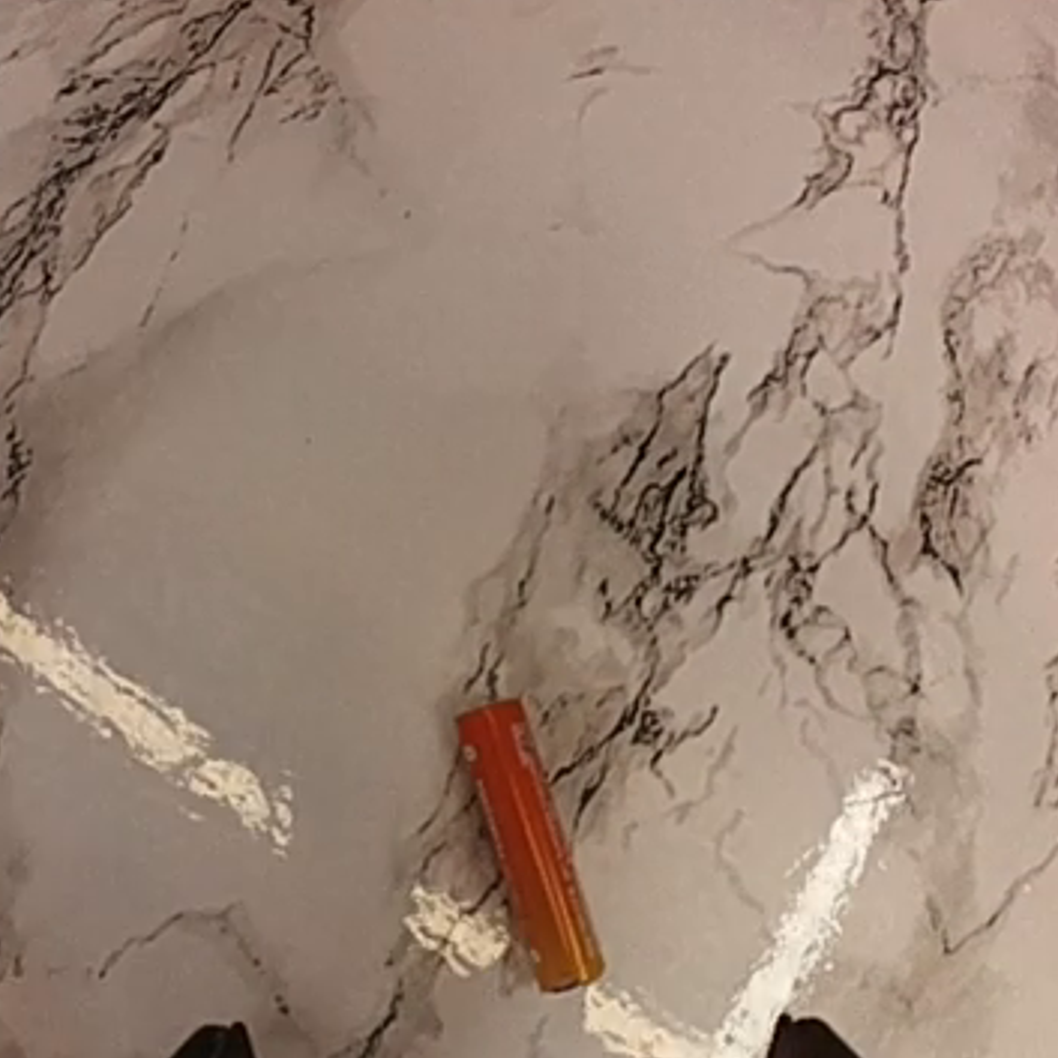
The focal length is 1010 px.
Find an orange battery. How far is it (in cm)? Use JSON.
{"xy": [499, 747], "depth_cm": 14.2}
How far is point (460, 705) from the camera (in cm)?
15.1
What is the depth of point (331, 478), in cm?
15.7
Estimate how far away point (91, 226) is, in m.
0.163
